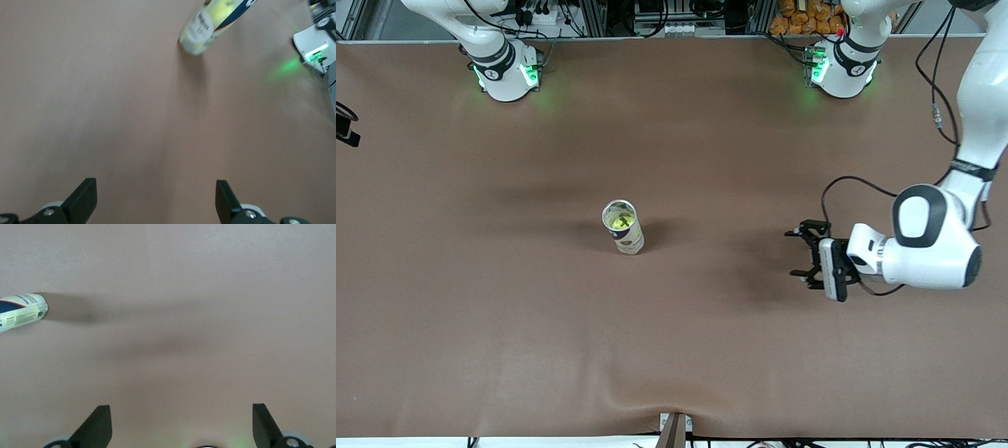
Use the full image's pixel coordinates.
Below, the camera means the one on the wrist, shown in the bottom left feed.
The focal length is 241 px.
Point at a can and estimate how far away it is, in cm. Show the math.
Position in the image: (19, 312)
Opposite edges: (15, 295), (24, 324)
Apparent span = sqrt((24 - 15)^2 + (324 - 295)^2) = 30 px
True span: about 7.0 cm
Depth = focal length * true span / apparent span = 241 * 7.0 / 30 = 56.2 cm
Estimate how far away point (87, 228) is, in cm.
58.8
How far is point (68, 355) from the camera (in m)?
0.669
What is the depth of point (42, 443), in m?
0.744
